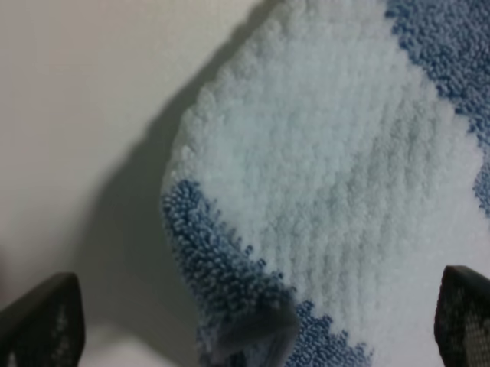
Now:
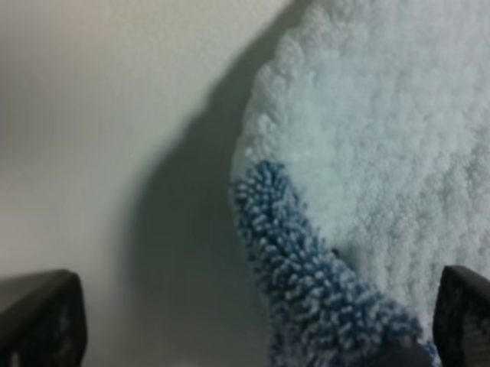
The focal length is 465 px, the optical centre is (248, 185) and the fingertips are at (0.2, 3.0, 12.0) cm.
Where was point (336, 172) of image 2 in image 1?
[247, 186]
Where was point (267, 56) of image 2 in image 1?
[191, 100]
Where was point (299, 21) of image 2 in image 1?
[214, 76]
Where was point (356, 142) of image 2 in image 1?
[261, 164]
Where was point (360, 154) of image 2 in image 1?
[265, 173]
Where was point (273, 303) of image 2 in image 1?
[188, 281]
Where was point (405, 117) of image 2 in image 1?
[297, 146]
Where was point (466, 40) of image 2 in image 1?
[340, 90]
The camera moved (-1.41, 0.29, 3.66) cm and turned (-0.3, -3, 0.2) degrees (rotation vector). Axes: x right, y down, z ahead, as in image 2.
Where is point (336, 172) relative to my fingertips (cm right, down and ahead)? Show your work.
Match in image 1: (247, 186)
Lens distortion: small
Corrected for the turn = (247, 186) rotated by (0.3, 3, -0.2) degrees = (271, 184)
Disparity in x = 271 − 336 = -65 px
Pixels from centre = 271 − 248 = 23 px
Depth = (focal length × move right − pixels from centre × move ahead) ÷ disparity = (465 × (-1.41) − 23 × 3.66) ÷ (-65) = (-655.65 − 84.18) ÷ (-65) = -739.83 ÷ (-65) = 11.4 cm
Right of the camera = (x − centre x) × depth ÷ focal length = (336 − 248) × 11.4 ÷ 465 = 2.2 cm
Down from the camera = (y − centre y) × depth ÷ focal length = (172 − 185) × 11.4 ÷ 465 = -0.3 cm
Offset = (right, down, depth) − fingertips = (2.2, -0.3, 11.4) − (0.2, 3.0, 12.0) = (2.0, -3.3, -0.6) cm
Between the fingers? no
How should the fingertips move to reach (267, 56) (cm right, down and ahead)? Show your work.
Match in image 1: (191, 100)
Lens distortion: small
Corrected for the turn = (191, 100) rotated by (0.3, 3, -0.2) degrees = (215, 98)
Disparity in x = 215 − 267 = -52 px
Pixels from centre = 215 − 248 = -33 px
Depth = (focal length × move right − pixels from centre × move ahead) ÷ disparity = (465 × (-1.41) − (-33) × 3.66) ÷ (-52) = (-655.65 − (-120.78)) ÷ (-52) = -534.87 ÷ (-52) = 10.3 cm
Right of the camera = (x − centre x) × depth ÷ focal length = (267 − 248) × 10.3 ÷ 465 = 0.4 cm
Down from the camera = (y − centre y) × depth ÷ focal length = (56 − 185) × 10.3 ÷ 465 = -2.9 cm
Offset = (right, down, depth) − fingertips = (0.4, -2.9, 10.3) − (0.2, 3.0, 12.0) = (0.2, -5.9, -1.7) cm
Between the fingers? no
